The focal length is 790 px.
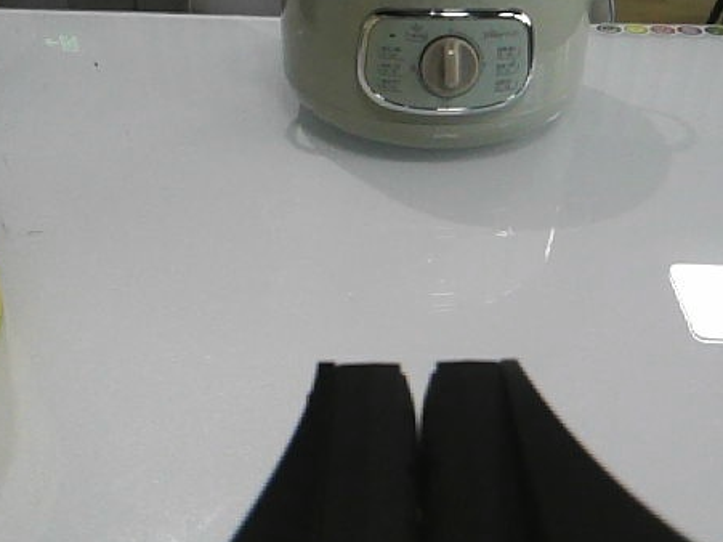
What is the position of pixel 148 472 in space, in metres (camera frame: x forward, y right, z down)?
(0.376, -0.096, 0.091)

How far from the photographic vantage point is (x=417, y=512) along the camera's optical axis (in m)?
0.093

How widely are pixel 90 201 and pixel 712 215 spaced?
0.428 m

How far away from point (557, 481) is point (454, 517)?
0.040ft

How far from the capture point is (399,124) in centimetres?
56.1

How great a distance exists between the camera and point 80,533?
353 mm

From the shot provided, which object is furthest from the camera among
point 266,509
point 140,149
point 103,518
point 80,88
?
point 80,88

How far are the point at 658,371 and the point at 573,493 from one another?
0.354 metres

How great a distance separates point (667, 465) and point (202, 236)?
311mm

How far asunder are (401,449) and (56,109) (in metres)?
0.642

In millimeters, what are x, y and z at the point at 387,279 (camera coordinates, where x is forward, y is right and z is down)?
(479, 16, 5)

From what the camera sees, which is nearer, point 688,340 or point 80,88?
point 688,340

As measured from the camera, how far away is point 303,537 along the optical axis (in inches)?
3.23

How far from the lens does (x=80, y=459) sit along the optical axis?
0.383m

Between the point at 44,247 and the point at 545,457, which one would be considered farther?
the point at 44,247

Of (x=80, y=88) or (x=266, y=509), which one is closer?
(x=266, y=509)

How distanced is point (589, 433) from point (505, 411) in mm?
295

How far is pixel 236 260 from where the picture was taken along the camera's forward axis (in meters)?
0.500

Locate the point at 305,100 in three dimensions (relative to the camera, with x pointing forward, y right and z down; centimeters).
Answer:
(60.9, -4.4, -13.3)

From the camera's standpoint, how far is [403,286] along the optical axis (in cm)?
47.4

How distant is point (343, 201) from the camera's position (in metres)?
0.552

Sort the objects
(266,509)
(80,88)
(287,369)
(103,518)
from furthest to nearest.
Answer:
(80,88), (287,369), (103,518), (266,509)

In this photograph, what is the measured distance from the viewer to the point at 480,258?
49.2 cm
